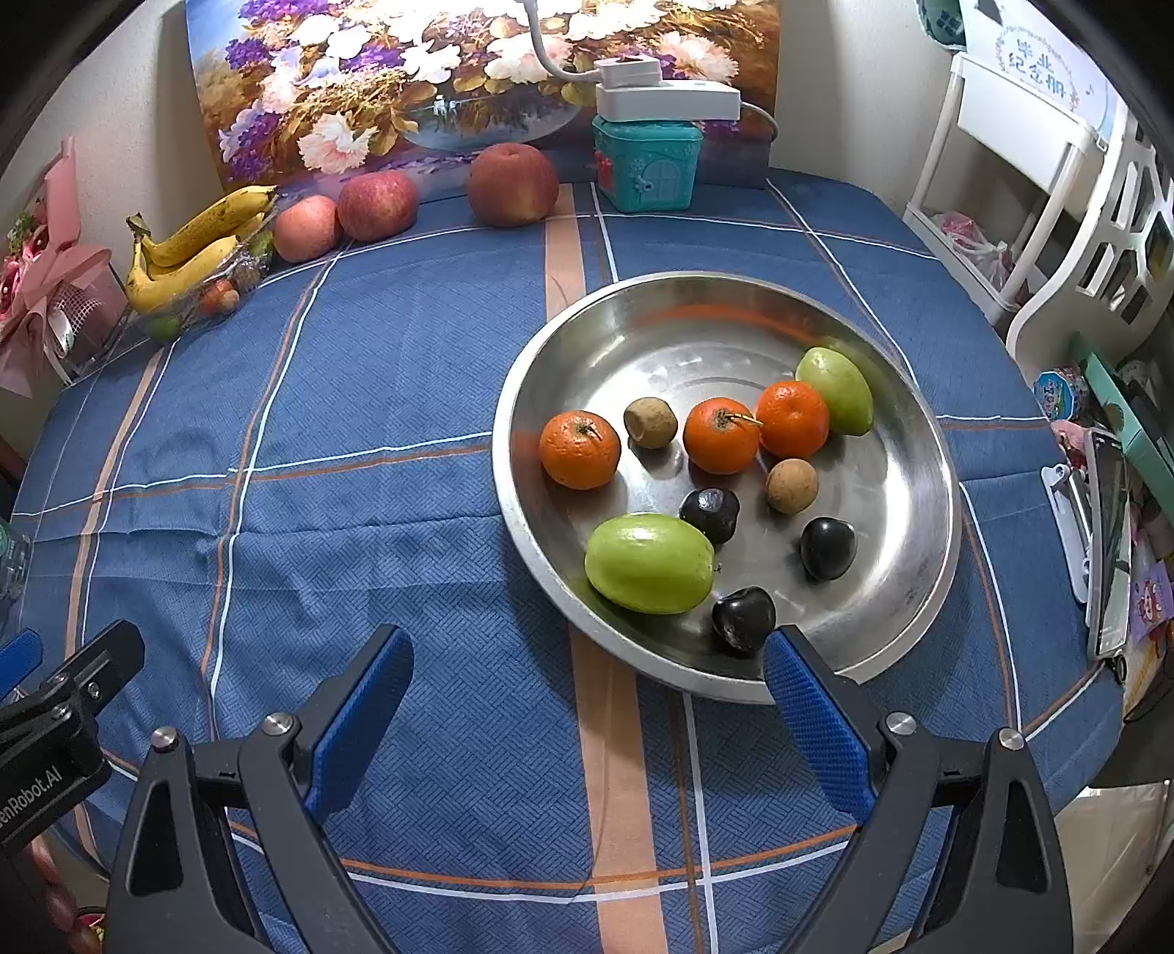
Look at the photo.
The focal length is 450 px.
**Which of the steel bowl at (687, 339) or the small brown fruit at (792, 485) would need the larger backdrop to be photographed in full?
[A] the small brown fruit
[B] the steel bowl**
[B] the steel bowl

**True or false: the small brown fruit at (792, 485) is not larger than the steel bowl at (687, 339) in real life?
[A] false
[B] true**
[B] true

